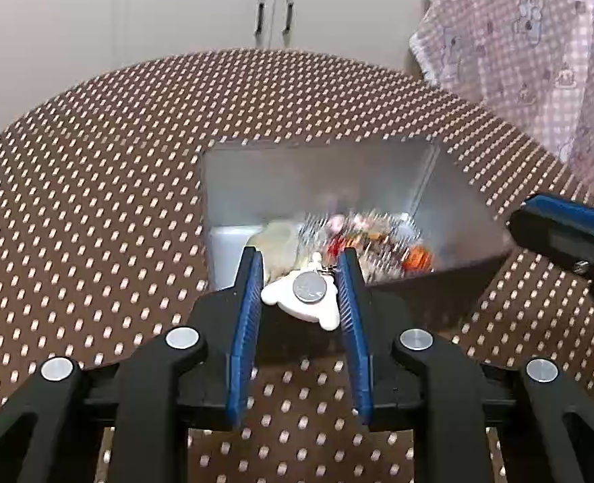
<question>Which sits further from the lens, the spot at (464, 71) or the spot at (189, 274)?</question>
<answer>Farther: the spot at (464, 71)</answer>
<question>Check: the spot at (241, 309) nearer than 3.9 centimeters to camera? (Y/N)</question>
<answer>N.</answer>
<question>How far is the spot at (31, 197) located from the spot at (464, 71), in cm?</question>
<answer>Roughly 100.4 centimeters in a straight line.</answer>
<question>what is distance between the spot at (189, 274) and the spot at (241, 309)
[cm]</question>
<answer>The distance is about 14.6 centimeters.</answer>
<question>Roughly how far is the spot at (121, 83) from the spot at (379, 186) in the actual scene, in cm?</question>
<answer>Looks like 26.4 centimeters.</answer>
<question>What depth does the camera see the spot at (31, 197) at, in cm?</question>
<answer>Around 24.4 centimeters.</answer>
